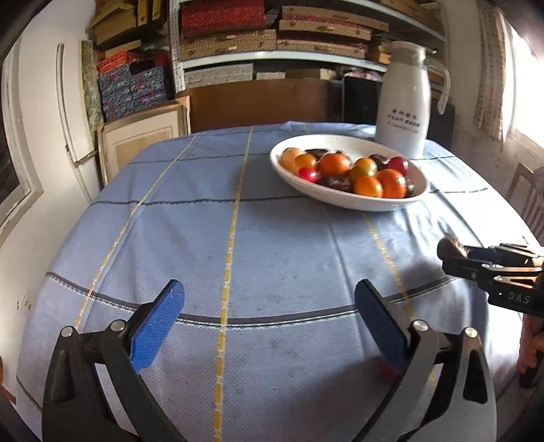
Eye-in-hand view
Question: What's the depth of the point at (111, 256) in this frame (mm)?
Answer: 198 mm

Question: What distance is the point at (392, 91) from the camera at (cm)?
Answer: 35.0 cm

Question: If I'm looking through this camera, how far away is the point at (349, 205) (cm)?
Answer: 22.4 cm

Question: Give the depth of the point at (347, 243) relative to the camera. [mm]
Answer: 208 mm

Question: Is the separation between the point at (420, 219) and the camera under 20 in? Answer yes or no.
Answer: yes

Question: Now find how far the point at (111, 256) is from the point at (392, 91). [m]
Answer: 0.608 m

